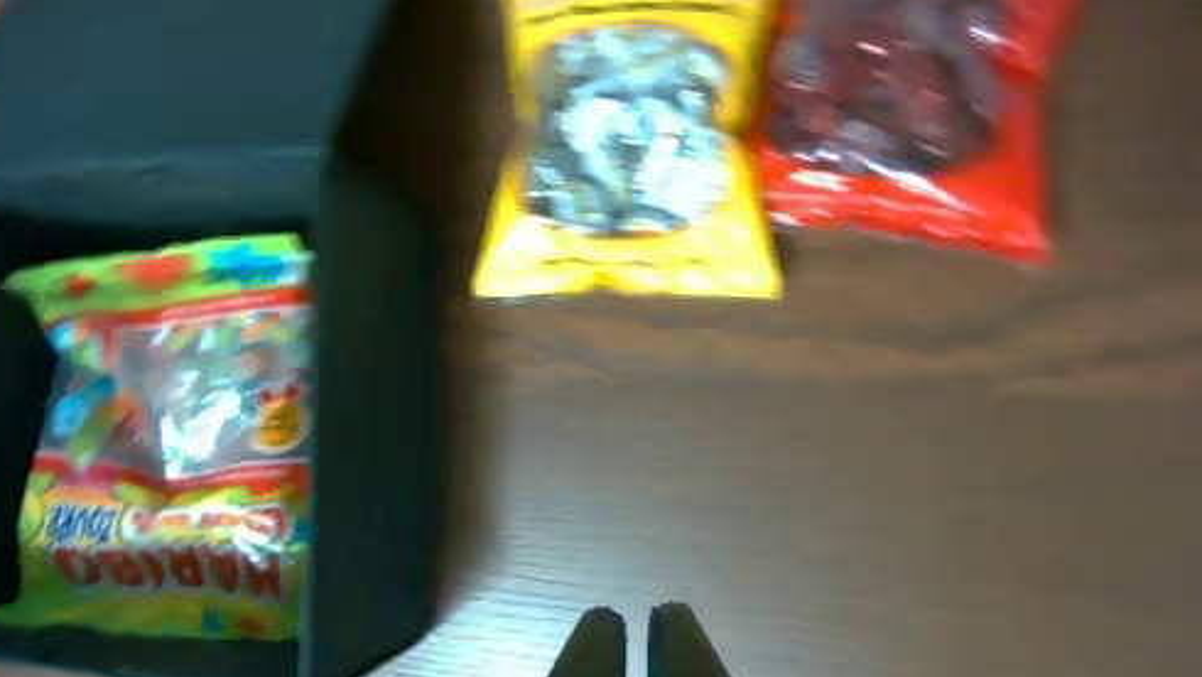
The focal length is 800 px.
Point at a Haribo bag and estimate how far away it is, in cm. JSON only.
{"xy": [923, 23], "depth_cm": 26.2}
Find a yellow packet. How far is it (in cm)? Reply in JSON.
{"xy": [636, 11], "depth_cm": 28.5}
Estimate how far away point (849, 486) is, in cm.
29.3
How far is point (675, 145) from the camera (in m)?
0.282
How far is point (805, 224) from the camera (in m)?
0.285
